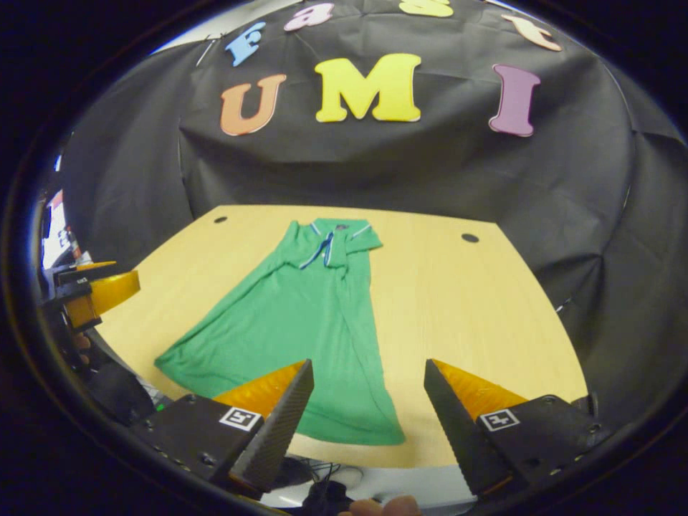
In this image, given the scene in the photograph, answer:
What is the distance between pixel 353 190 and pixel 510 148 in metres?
0.556

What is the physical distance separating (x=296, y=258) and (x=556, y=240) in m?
0.793

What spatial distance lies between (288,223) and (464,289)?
0.523 m

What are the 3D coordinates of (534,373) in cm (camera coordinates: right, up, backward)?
(29.3, -20.8, -22.1)

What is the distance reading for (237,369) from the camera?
0.893 feet

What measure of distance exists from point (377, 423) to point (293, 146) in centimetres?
87.3

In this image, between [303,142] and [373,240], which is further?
[303,142]

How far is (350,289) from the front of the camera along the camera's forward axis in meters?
0.422

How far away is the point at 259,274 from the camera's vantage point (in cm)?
45.4

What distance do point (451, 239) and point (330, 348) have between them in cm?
46.5

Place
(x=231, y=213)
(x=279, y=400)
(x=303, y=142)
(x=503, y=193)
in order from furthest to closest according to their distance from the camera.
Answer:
(x=231, y=213), (x=303, y=142), (x=503, y=193), (x=279, y=400)

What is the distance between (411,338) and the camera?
324 mm

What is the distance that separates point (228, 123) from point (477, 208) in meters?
1.029

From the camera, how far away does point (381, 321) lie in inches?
14.12

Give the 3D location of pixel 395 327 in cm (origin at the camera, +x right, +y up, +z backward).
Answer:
(8.0, -12.5, -34.6)

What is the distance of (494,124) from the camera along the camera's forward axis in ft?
1.498

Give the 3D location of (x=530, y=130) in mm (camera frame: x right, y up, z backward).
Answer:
(539, 453, -406)

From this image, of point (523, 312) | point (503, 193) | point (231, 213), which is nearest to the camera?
point (523, 312)

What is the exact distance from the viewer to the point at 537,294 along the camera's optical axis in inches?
14.59

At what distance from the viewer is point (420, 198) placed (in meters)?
0.719

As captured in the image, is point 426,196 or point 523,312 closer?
point 523,312

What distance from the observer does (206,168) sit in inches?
33.28

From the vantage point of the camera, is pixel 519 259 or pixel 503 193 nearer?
pixel 519 259
